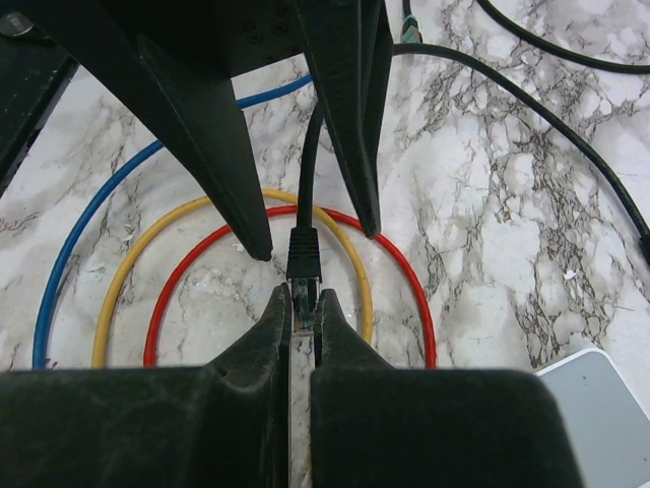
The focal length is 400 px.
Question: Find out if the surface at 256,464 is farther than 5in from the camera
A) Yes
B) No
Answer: B)

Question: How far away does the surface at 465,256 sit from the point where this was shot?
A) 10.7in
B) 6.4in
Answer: A)

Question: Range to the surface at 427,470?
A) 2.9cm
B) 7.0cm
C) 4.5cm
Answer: A)

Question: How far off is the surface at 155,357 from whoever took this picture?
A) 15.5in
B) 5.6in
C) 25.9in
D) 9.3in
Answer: D)

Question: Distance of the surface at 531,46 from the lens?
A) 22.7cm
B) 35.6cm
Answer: B)

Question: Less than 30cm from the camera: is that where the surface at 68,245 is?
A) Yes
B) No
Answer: A)

